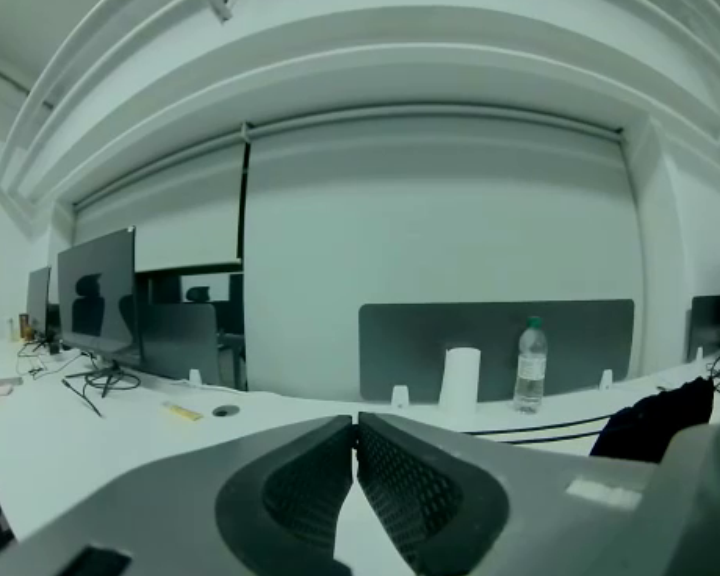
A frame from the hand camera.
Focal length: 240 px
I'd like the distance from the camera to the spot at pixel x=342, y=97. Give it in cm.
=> Around 78.6 cm.
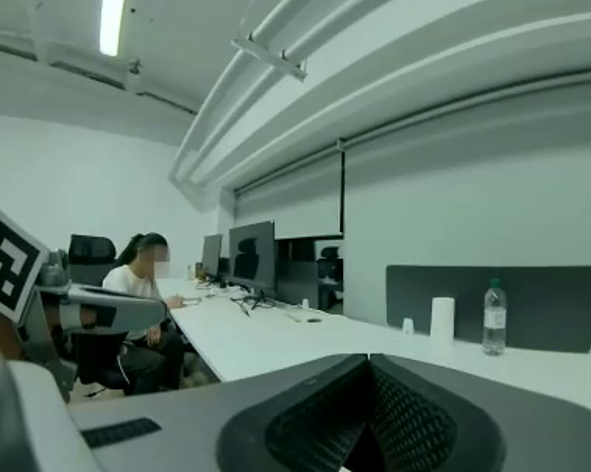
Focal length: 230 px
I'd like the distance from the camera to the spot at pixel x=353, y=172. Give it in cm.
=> Around 139.0 cm.
